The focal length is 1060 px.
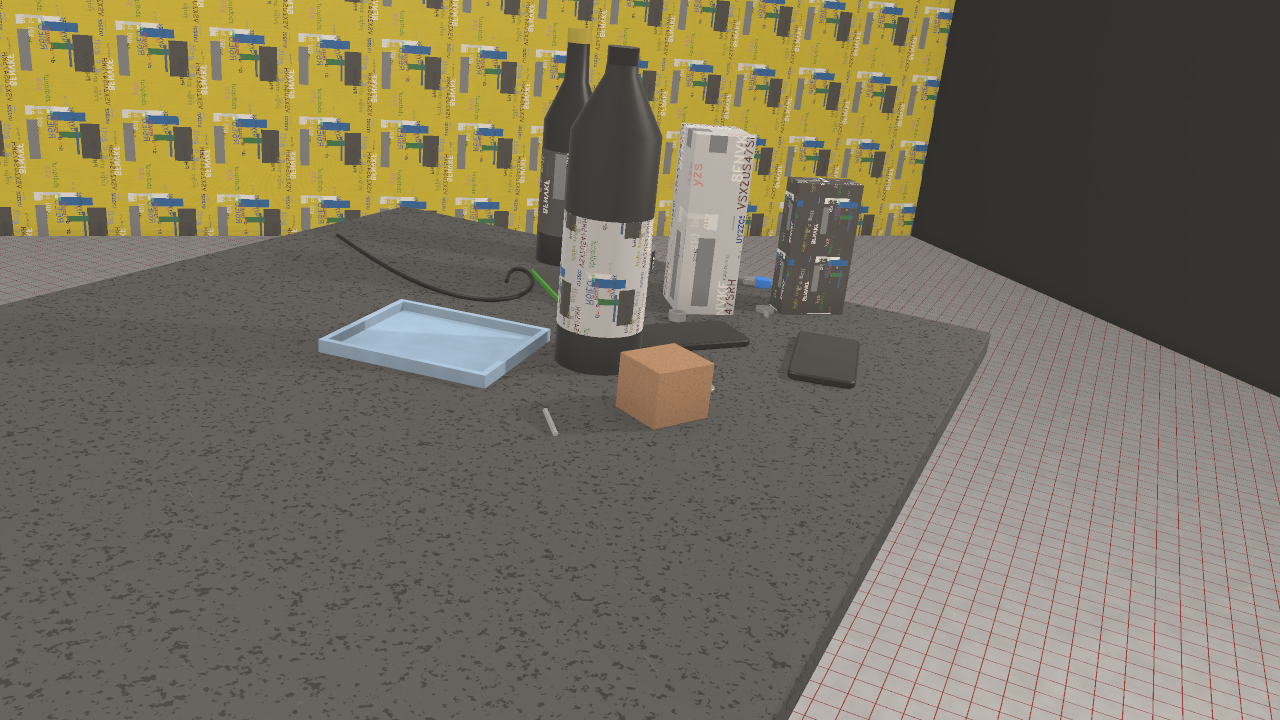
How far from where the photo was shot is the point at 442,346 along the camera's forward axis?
1.08 m

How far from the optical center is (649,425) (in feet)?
3.09

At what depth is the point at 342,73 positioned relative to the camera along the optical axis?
421.3cm

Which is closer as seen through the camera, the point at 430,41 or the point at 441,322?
the point at 441,322

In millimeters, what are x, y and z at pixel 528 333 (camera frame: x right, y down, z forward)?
(-119, -28, 1131)

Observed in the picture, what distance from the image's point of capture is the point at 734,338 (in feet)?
3.85

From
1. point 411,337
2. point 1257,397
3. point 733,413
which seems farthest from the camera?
point 1257,397

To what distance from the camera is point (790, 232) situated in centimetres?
127.2

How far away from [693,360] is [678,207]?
354 mm

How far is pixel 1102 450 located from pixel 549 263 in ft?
7.30

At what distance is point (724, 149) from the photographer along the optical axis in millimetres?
1202

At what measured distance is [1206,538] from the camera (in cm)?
259.6

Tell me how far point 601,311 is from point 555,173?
398 mm

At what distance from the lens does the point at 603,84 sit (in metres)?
0.98

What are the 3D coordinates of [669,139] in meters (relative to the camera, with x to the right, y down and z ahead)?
(0.134, -1.001, 4.825)

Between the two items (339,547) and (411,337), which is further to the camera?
(411,337)

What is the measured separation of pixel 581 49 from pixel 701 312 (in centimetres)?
37.0
